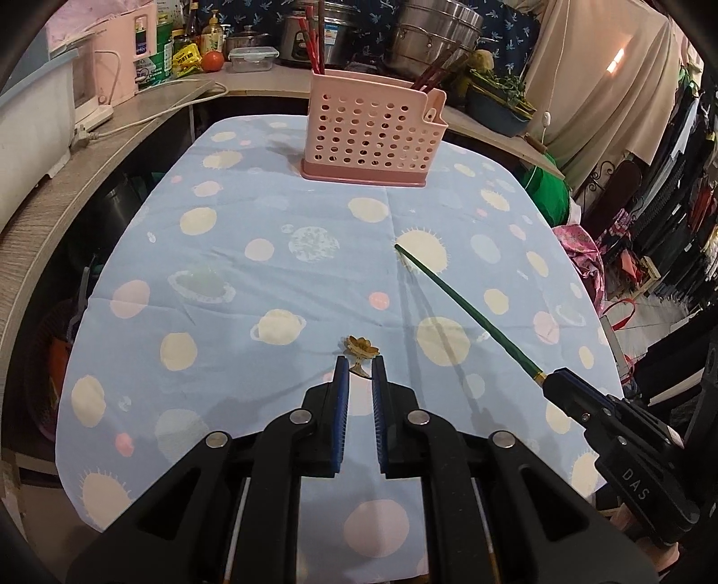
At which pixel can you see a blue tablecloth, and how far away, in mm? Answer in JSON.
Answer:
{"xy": [269, 252], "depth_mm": 263}

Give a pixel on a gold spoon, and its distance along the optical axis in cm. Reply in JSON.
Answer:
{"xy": [360, 349], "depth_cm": 21.9}

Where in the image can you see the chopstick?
[467, 310]

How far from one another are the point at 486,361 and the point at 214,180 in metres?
0.392

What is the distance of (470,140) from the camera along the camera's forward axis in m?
0.658

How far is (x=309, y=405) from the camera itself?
0.291 ft

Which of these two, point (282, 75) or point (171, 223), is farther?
point (282, 75)

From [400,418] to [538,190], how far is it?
1091 mm

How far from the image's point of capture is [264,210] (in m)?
0.297

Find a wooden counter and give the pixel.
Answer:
(90, 162)

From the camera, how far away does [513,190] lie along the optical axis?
492 mm

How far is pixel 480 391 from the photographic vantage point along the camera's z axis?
22.3cm

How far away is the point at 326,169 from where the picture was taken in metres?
0.343

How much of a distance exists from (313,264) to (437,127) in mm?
247

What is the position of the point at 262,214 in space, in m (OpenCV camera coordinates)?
(-0.111, -0.087, 0.292)

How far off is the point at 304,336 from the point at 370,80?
1.093 ft

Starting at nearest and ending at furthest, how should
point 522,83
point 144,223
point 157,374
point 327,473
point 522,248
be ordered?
point 327,473, point 157,374, point 144,223, point 522,248, point 522,83

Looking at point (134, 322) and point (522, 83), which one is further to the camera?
point (522, 83)

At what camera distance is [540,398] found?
0.228m

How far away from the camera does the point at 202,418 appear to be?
0.537ft

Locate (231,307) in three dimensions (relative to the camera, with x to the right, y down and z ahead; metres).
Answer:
(-0.111, 0.014, 0.221)

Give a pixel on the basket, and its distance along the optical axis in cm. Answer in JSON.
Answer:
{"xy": [373, 130], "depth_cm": 30.3}
